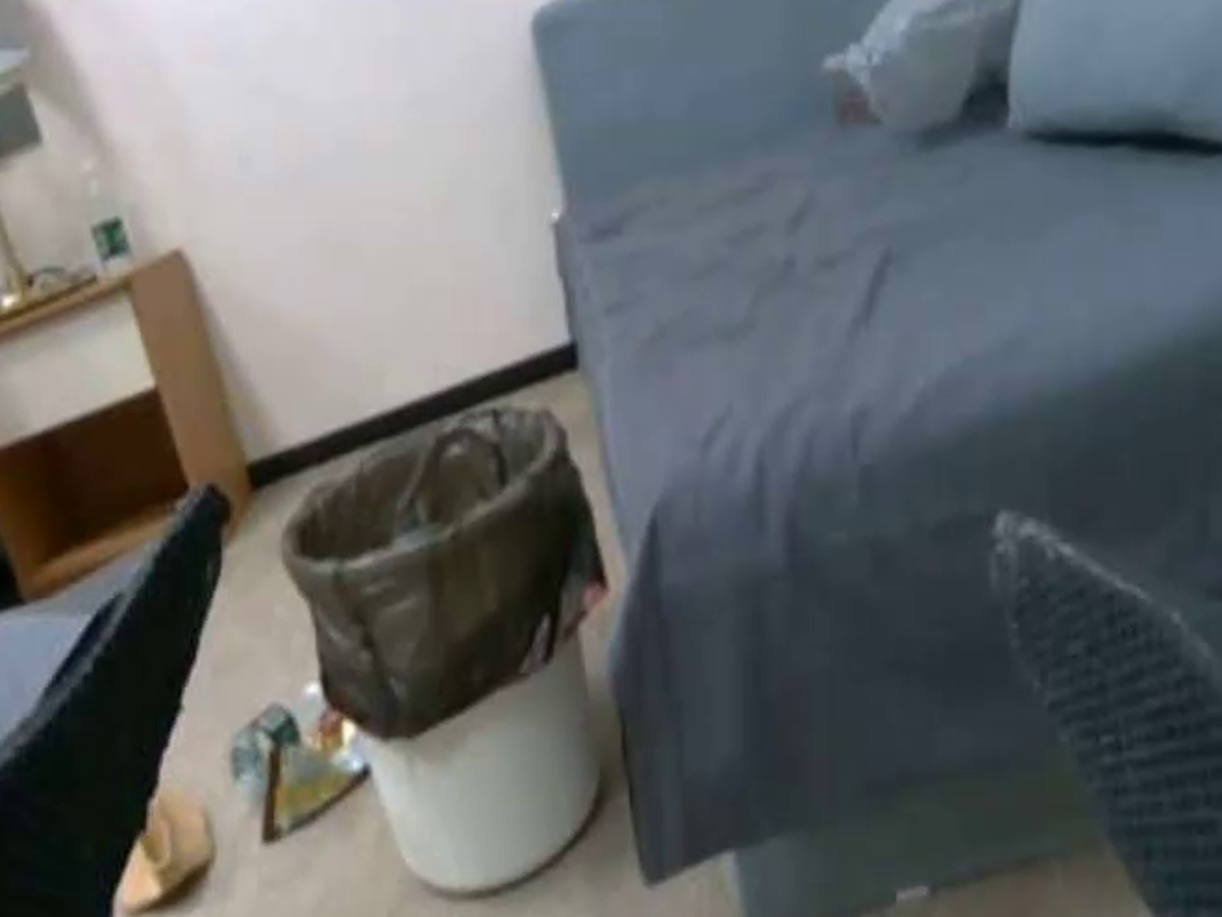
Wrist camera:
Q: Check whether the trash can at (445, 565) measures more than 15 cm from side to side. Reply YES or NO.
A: YES.
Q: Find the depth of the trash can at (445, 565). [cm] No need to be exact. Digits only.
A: 68
